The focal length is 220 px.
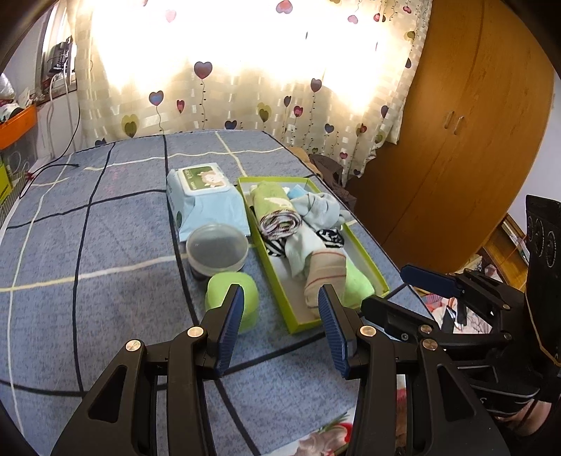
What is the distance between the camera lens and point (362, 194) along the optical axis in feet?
3.725

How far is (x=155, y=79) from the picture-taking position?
424 mm

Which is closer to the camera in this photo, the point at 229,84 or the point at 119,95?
the point at 119,95

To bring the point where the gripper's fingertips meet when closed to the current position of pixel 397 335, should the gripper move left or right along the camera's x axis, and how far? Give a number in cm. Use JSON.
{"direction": "right", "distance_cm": 7.0}

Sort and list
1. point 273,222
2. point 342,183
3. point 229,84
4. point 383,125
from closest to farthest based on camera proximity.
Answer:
1. point 273,222
2. point 229,84
3. point 383,125
4. point 342,183

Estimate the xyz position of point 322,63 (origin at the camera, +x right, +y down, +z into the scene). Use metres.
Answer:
(0.180, -0.706, 0.663)

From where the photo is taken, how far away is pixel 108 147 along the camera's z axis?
0.427 metres

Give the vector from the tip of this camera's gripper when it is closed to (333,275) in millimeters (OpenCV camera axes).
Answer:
(63, 12, 111)

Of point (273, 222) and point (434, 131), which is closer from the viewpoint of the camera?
point (273, 222)

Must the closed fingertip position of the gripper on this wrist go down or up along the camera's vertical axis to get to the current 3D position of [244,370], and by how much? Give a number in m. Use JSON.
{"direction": "down", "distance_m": 0.105}

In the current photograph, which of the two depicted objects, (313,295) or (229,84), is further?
(229,84)

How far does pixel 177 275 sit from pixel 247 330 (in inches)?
4.42

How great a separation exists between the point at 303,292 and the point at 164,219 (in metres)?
0.237

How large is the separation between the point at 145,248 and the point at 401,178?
3.517 ft

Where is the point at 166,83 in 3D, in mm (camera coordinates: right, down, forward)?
(-332, -450, 454)

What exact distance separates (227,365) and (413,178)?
1074 millimetres

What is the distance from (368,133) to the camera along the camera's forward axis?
0.873m

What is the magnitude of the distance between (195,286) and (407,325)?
229mm

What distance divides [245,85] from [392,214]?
0.904 m

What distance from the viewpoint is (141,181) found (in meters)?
0.357

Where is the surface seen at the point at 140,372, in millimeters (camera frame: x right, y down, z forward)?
(-48, 48, 52)

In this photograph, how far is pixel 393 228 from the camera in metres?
1.019

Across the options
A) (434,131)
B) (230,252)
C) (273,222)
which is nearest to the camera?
(230,252)

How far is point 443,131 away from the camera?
65.6 centimetres

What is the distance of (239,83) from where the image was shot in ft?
1.877

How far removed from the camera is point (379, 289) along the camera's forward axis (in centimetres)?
28.7

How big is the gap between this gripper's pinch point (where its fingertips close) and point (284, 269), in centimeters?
16.4
